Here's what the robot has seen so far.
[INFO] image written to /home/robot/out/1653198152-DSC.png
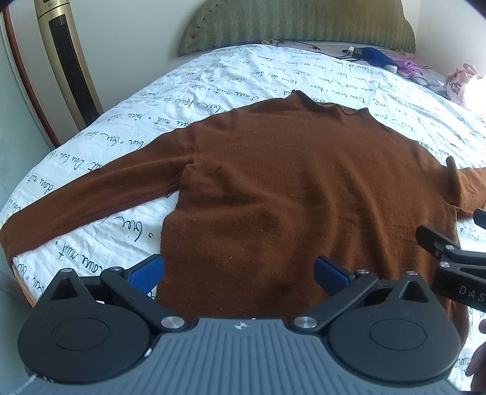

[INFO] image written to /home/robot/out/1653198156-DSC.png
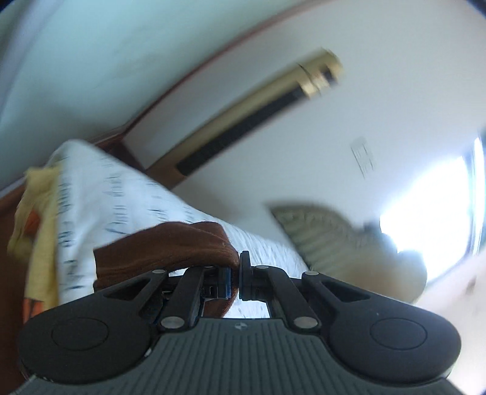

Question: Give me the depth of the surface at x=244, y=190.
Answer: about 1063 mm

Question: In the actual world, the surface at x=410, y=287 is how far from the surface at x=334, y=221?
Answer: about 1009 mm

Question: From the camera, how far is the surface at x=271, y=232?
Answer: about 1161 mm

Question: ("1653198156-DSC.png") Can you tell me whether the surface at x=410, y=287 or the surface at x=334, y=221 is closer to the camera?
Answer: the surface at x=334, y=221

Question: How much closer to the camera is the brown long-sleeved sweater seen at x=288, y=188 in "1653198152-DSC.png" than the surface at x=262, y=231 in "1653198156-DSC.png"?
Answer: 906 mm

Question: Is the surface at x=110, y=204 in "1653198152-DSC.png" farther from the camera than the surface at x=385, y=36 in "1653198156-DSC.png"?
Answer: no

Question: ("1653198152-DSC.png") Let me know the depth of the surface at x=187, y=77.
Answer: about 517 mm

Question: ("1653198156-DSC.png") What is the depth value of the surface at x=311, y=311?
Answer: about 65 mm

